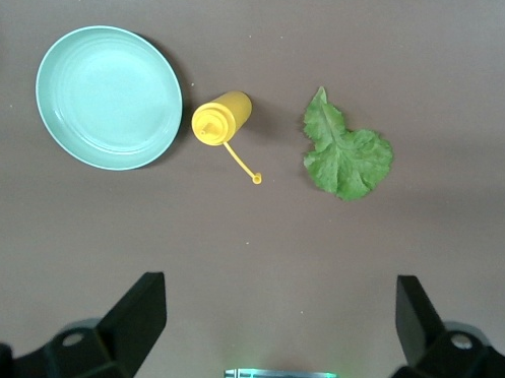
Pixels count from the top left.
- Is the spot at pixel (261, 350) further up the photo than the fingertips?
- no
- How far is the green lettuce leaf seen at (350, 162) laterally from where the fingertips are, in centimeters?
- right: 7.2 centimeters
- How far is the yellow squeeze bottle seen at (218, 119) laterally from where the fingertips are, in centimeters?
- left: 8.2 centimeters
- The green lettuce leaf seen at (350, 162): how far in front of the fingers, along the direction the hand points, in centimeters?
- 40.7 centimeters
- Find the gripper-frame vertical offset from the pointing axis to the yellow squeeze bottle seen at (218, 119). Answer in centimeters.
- up: 5.3 centimeters
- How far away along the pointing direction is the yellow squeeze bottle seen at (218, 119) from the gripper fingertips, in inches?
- 10.1 inches
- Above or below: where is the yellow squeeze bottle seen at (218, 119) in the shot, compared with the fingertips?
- above
